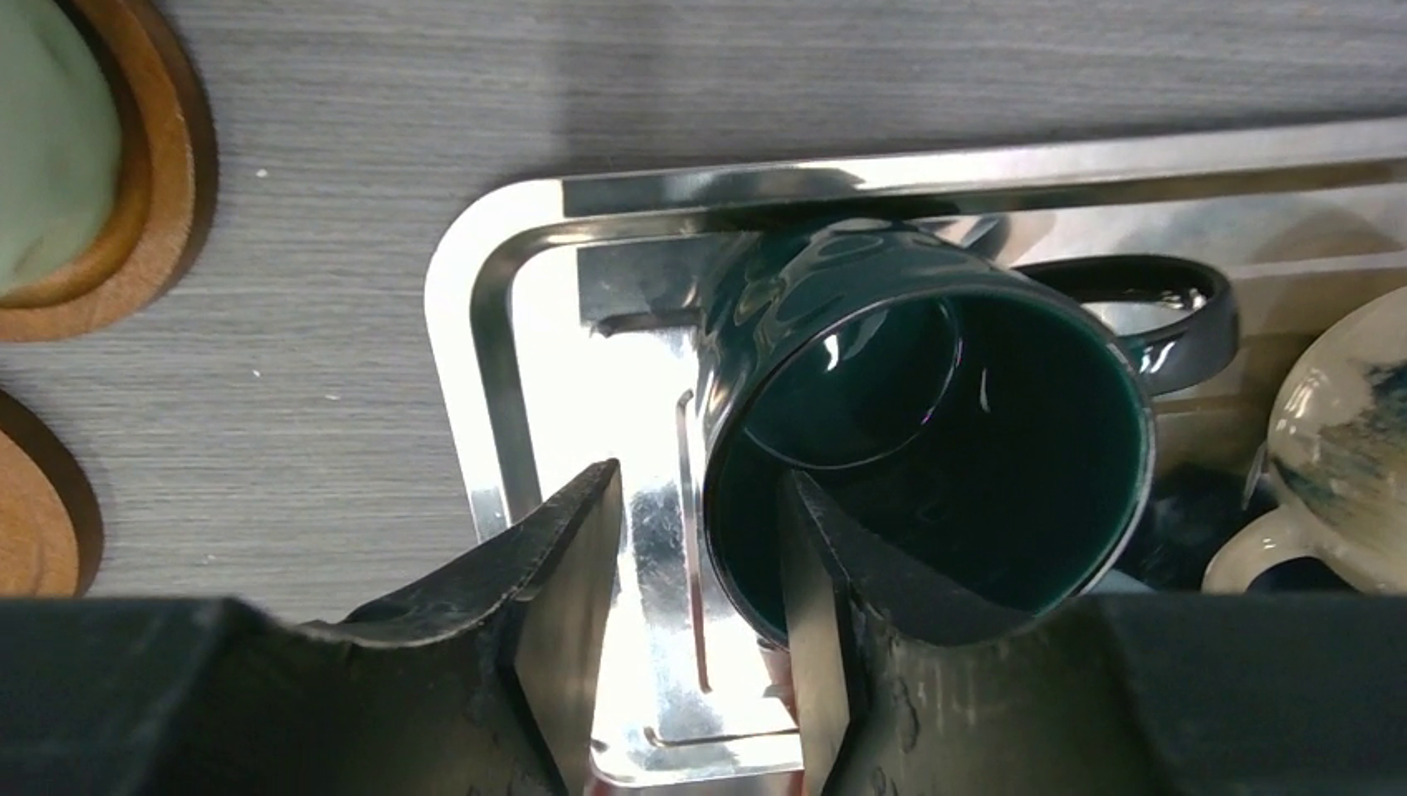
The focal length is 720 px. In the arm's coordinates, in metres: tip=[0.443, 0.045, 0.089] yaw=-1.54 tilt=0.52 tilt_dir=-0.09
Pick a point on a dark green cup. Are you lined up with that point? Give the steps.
Dark green cup: pixel (916, 373)
Going straight down, the gripper lands at: (692, 481)
Gap right in the image ≈ 0.069 m
Gap up in the image ≈ 0.001 m
Image right, in the arm's axes = (cos(yaw), sin(yaw)) = (cos(-1.54), sin(-1.54)) = (0.031, -1.000)
Image up, in the arm's axes = (-sin(yaw), cos(yaw)) = (1.000, 0.031)
Move = gap right × image right + gap up × image up = 0.069 × (0.031, -1.000) + 0.001 × (1.000, 0.031) = (0.003, -0.069) m
New position = tip + move = (0.443, 0.045) + (0.003, -0.069) = (0.446, -0.024) m
Distance to move = √(0.003² + (-0.069)²) = 0.069 m
Lined up (within 0.02 m)? 0.069 ≥ 0.02, so no
